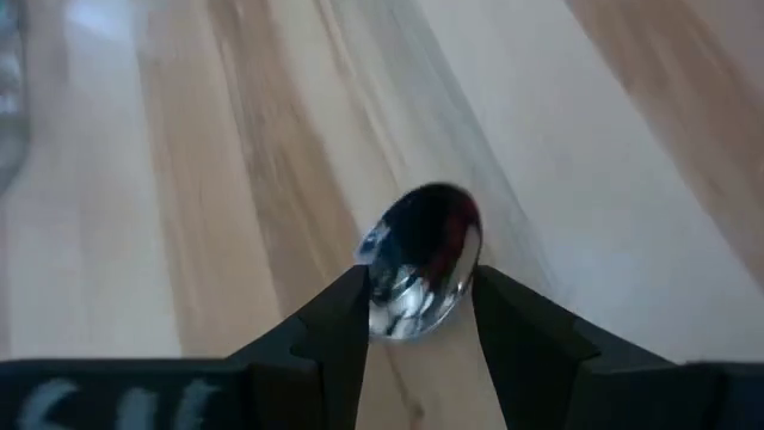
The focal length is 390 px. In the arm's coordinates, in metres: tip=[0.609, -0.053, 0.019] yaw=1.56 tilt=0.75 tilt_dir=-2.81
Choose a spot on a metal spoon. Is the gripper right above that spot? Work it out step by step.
Metal spoon: pixel (418, 250)
Going straight down, the gripper lands at: (425, 283)
Gap right in the image ≈ 0.001 m
Gap up in the image ≈ 0.006 m
Image right, in the arm's axes = (cos(yaw), sin(yaw)) = (cos(1.56), sin(1.56)) = (0.011, 1.000)
Image up, in the arm's axes = (-sin(yaw), cos(yaw)) = (-1.000, 0.011)
Move = gap right · image right + gap up · image up = 0.001 · (0.011, 1.000) + 0.006 · (-1.000, 0.011) = (-0.006, 0.001) m
New position = tip + move = (0.609, -0.053) + (-0.006, 0.001) = (0.603, -0.052) m
Distance to move = √((-0.006)² + 0.001²) = 0.006 m
Lined up (within 0.02 m)? 0.006 < 0.02, so yes
